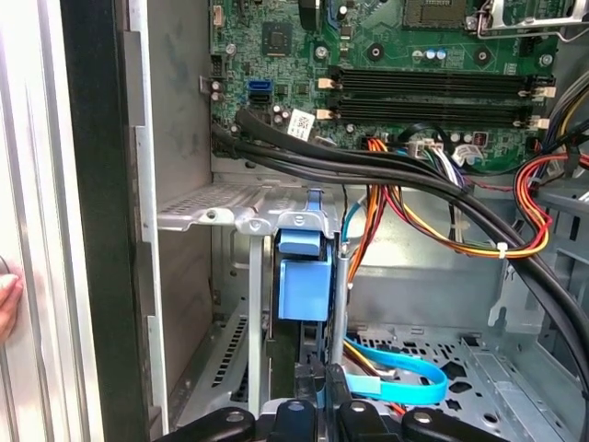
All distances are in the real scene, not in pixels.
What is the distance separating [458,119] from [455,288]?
5.73 inches

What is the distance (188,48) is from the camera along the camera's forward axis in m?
0.234

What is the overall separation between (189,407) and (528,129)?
0.295 metres

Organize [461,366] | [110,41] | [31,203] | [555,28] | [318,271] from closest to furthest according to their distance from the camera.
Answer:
[110,41] < [318,271] < [555,28] < [461,366] < [31,203]

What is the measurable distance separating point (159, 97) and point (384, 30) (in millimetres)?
165

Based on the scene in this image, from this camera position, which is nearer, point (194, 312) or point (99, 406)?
point (99, 406)

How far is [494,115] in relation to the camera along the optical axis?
0.263 m

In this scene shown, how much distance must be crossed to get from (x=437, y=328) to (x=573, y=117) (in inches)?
7.78

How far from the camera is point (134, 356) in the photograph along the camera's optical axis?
150 mm

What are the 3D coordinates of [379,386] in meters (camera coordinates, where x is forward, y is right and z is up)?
(0.155, 0.036, -0.069)

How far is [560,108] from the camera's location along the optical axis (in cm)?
25.5

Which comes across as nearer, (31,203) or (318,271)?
(318,271)

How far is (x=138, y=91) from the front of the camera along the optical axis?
13.1cm

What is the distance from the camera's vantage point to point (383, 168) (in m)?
0.215

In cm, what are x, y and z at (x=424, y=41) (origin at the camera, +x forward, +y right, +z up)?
(25.8, 9.3, 13.1)

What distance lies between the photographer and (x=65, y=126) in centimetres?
30.7

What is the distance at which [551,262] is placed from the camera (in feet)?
0.802

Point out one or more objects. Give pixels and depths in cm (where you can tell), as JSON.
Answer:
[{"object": "blue ribbon cable", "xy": [420, 394]}, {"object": "disk", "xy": [302, 286], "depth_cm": 15.7}, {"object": "cage", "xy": [213, 216], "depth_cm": 15.1}]
